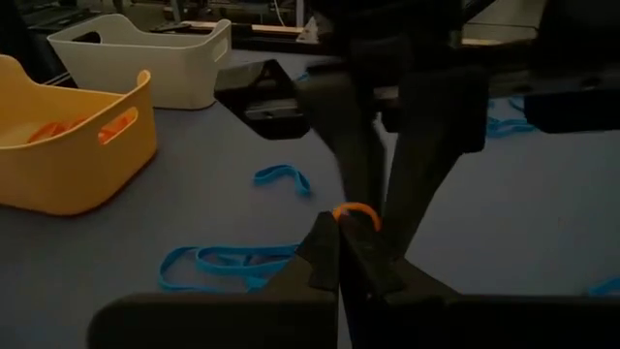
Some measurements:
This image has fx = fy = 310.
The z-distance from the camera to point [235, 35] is 0.61 metres.
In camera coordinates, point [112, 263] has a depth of 0.23 metres.
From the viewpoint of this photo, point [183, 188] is 0.29 metres away.
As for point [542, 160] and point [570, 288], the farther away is point [542, 160].
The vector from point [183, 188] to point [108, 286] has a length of 0.10 metres.
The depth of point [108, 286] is 0.21 metres.
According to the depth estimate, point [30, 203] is 0.25 metres from the camera.
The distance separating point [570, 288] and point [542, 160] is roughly 0.17 metres.
